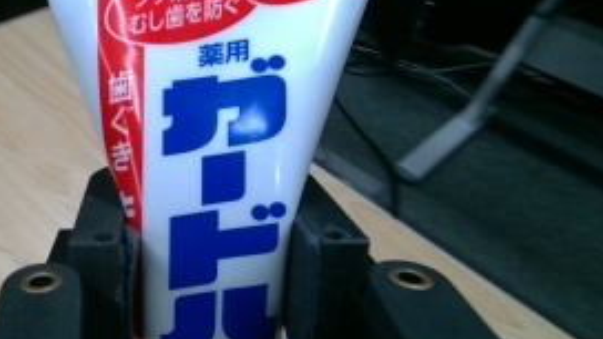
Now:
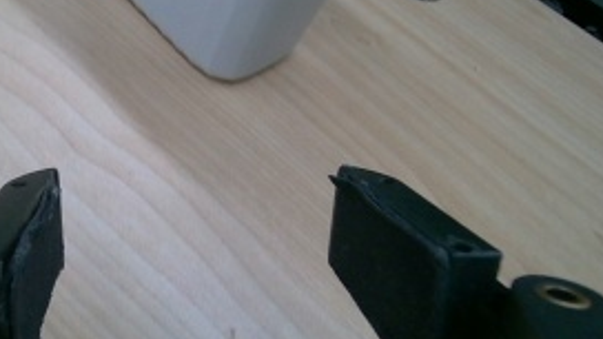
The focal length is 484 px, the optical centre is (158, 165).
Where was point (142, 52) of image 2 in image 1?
out of view
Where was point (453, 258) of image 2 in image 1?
on the gripper
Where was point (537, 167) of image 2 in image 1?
out of view
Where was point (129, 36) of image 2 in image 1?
out of view
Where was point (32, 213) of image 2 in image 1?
on the gripper
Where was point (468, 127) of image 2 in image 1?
out of view
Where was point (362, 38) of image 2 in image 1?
out of view
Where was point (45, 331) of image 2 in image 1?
out of view
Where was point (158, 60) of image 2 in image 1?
out of view
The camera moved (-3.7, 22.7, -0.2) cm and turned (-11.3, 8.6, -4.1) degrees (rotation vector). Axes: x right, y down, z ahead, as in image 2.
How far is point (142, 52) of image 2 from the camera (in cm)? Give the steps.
Match in image 1: out of view, so can't triangulate
Estimated depth ≈ 24.4 cm
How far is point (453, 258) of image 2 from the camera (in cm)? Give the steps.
Match in image 1: it moves with the camera, so can't triangulate
Estimated depth ≈ 6.7 cm
